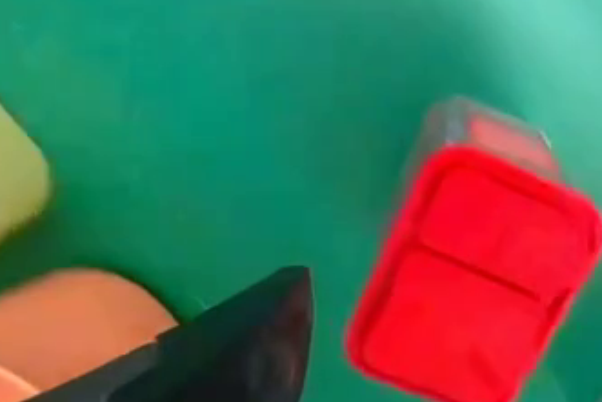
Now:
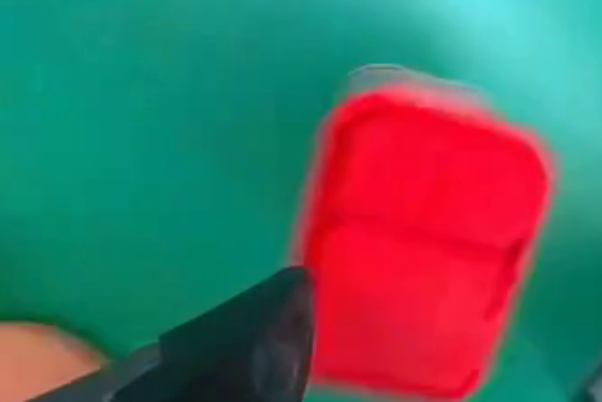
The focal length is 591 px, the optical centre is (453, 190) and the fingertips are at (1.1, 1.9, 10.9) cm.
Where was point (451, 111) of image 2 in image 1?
[527, 179]
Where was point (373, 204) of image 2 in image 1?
[447, 241]
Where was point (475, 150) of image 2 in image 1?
[540, 208]
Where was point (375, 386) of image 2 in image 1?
[422, 394]
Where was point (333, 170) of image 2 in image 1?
[421, 207]
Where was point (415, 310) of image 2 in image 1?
[467, 335]
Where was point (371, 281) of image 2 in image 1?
[435, 304]
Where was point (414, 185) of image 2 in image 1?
[484, 231]
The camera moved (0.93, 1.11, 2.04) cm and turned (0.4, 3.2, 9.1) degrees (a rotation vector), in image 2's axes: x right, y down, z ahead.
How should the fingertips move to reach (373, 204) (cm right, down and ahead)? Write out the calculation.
Match in image 1: (447, 241)
Lens distortion: small
Corrected for the turn = (447, 241) rotated by (-0.4, -3.2, -9.1) degrees = (423, 248)
Parallax in x = 423 - 373 = 50 px
Pixels from centre = 423 - 453 = -30 px
Depth = (focal length × move right - pixels from centre × move ahead) / parallax = (591 × 0.93 - (-30) × 2.04) / 50 = (549.63 - (-61.2)) / 50 = 610.83 / 50 = 12.2 cm
Right of the camera = (x - centre x) × depth / focal length = (373 - 453) × 12.2 / 591 = -1.7 cm
Down from the camera = (y - centre y) × depth / focal length = (204 - 190) × 12.2 / 591 = 0.3 cm
From the fingertips = (right, down, depth) - fingertips = (-1.7, 0.3, 12.2) - (1.1, 1.9, 10.9) = (-2.8, -1.6, 1.3) cm
Between the fingers? no
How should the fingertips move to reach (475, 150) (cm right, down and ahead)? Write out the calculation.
Match in image 1: (540, 208)
Lens distortion: small
Corrected for the turn = (540, 208) rotated by (-0.4, -3.2, -9.1) degrees = (509, 201)
Parallax in y = 201 - 150 = 51 px
Pixels from centre = 201 - 190 = 11 px
Depth = (focal length × move down - pixels from centre × move ahead) / parallax = (591 × 1.11 - 11 × 2.04) / 51 = (656.01 - 22.44) / 51 = 633.57 / 51 = 12.4 cm
Right of the camera = (x - centre x) × depth / focal length = (475 - 453) × 12.4 / 591 = 0.5 cm
Down from the camera = (y - centre y) × depth / focal length = (150 - 190) × 12.4 / 591 = -0.8 cm
From the fingertips = (right, down, depth) - fingertips = (0.5, -0.8, 12.4) - (1.1, 1.9, 10.9) = (-0.6, -2.7, 1.5) cm
Between the fingers? no
